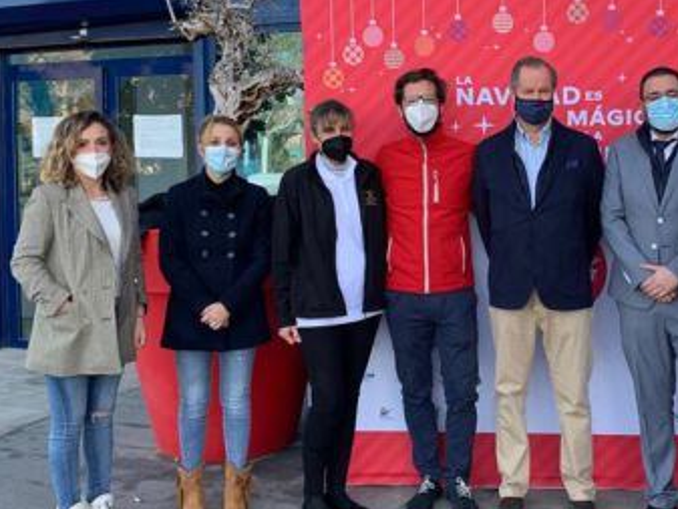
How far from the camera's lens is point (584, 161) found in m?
3.93

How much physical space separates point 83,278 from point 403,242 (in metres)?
1.24

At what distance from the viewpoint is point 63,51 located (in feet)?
25.4

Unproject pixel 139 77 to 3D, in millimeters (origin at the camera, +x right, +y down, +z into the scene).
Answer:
(-1402, -1257, 7417)

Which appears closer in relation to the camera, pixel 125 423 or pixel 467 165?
pixel 467 165

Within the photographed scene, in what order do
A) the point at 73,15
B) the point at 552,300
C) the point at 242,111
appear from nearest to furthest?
the point at 552,300, the point at 242,111, the point at 73,15

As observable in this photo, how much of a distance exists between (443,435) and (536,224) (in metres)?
1.18

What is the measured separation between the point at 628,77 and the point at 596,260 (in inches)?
32.3

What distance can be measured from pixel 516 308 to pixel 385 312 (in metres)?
0.59

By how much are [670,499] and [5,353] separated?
5588mm

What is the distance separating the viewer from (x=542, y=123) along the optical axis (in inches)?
155

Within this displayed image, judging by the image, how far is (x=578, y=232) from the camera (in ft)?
12.8

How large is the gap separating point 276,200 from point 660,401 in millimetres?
1737

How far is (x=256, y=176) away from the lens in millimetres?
6843

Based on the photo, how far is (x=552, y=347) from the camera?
159 inches

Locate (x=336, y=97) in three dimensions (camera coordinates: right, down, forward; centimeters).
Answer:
(-1, -72, 467)

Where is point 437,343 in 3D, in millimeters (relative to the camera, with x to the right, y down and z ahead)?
(411, 370, 4228)

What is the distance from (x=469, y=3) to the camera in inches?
178

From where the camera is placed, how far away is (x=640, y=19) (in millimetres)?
4348

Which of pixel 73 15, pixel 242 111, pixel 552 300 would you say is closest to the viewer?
pixel 552 300

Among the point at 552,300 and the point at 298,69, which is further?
the point at 298,69

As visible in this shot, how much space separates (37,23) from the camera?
292 inches

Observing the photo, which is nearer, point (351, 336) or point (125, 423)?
point (351, 336)
